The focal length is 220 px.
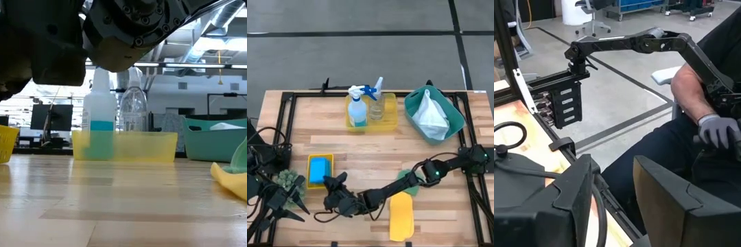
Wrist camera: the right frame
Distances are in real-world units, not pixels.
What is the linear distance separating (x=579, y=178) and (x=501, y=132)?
2.098 feet

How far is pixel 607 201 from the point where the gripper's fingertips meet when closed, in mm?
386

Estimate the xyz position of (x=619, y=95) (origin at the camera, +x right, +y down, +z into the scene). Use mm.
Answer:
(19, -334, 2712)

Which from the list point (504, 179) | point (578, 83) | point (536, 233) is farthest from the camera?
point (578, 83)

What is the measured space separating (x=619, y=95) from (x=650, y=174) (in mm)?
2651

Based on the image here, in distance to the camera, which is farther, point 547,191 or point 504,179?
point 504,179

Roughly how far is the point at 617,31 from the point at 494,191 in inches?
182.20

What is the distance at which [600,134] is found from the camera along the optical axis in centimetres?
209.3

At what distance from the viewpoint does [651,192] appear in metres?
0.082

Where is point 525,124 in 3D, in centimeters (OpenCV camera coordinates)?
(-28.4, 0.3, 66.4)

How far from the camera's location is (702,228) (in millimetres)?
53

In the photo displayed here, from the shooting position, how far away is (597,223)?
426 millimetres

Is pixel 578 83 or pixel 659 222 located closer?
pixel 659 222

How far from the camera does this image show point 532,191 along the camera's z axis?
235 mm

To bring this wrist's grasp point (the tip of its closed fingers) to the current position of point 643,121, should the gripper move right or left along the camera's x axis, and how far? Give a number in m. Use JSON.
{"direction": "right", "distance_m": 0.258}

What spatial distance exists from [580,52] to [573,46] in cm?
3.4

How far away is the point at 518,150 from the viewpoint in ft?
1.868

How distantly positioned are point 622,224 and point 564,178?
0.398 meters

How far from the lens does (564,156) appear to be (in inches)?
22.00

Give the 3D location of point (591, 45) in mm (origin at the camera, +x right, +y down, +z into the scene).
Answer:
(-96, -277, 790)

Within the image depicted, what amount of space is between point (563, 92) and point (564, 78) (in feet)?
0.179

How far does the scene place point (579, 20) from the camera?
4.927 metres

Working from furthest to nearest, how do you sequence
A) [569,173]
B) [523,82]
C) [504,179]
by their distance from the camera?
[523,82]
[504,179]
[569,173]

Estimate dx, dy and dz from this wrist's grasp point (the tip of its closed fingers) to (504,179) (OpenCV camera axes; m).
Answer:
(-0.127, 0.044, 0.130)

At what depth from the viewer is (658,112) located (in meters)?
2.421

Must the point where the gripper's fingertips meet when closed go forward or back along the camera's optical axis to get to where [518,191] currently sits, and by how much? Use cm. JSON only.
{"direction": "forward", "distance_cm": 12.3}

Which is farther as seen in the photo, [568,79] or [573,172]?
[568,79]
